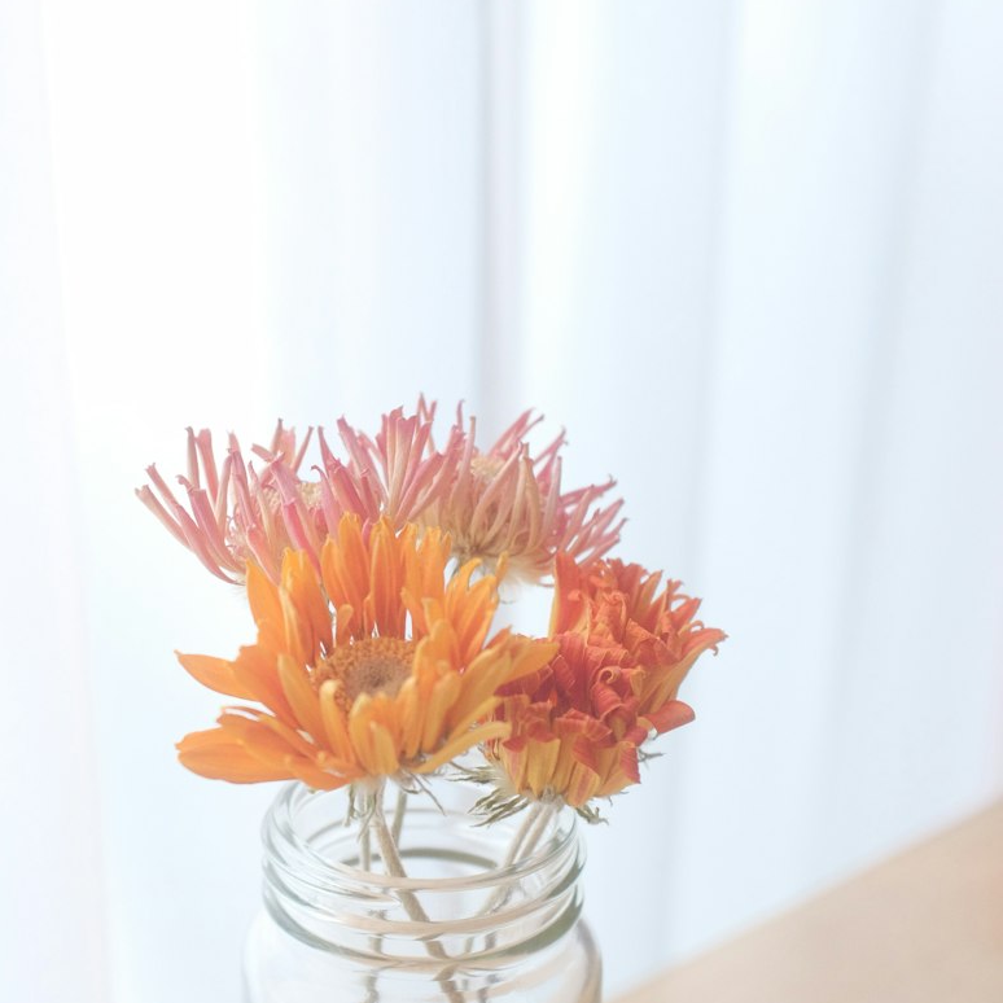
The length of the glass jar rim is about 5.3 centimetres.
The camera sees the orange daisy flower at (358, 666) at a depth of 45.1 centimetres.
The distance between the lens and the pink flower at (518, 502) is 47.7 centimetres.
